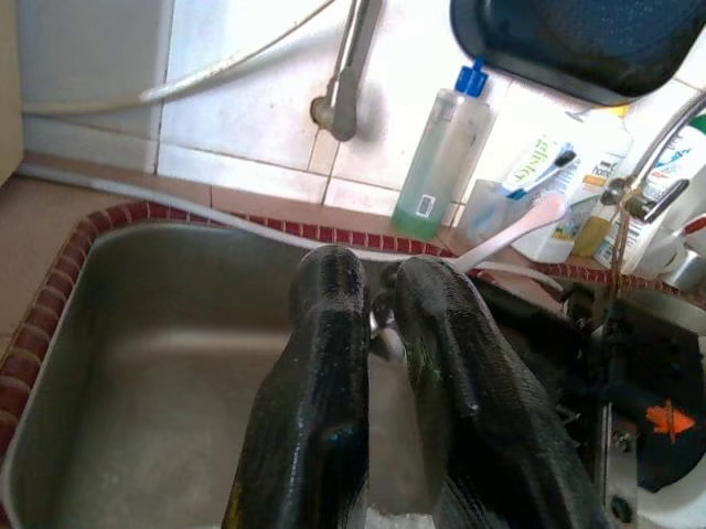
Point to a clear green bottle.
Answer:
[442, 166]

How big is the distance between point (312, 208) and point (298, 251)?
0.285ft

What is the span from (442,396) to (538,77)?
564 mm

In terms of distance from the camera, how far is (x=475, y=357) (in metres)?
0.065

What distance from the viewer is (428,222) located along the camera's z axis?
0.547 metres

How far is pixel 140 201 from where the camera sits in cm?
41.2

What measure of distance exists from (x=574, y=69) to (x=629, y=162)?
0.247 m

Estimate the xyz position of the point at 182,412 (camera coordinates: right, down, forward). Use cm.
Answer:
(-16.4, 14.2, 41.6)

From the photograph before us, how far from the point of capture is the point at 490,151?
60.2cm

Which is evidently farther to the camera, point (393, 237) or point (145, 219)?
point (393, 237)

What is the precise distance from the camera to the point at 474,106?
0.498m

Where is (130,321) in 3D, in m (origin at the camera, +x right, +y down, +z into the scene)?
(-0.214, 0.055, 0.417)

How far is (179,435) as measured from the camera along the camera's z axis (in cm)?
39.5

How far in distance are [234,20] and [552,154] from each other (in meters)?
0.399

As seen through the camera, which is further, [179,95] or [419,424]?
[179,95]

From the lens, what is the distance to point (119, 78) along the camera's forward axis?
422 mm

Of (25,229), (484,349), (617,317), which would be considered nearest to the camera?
(484,349)

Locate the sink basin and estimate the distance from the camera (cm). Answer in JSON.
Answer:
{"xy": [167, 330], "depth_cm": 45.1}

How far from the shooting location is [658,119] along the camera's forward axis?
2.088 ft
